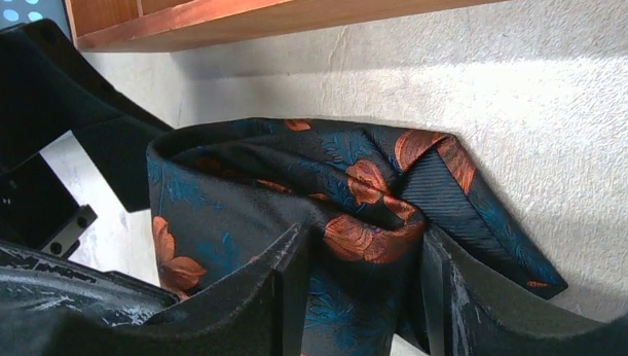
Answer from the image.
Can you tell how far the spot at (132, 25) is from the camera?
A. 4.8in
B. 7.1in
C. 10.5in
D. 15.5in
B
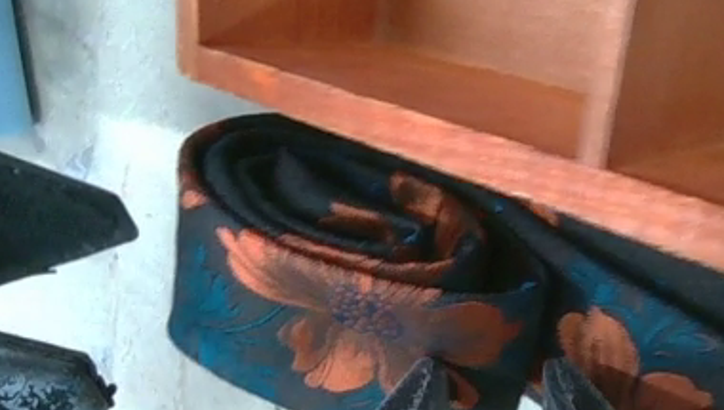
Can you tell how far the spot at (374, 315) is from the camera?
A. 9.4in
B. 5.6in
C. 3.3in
B
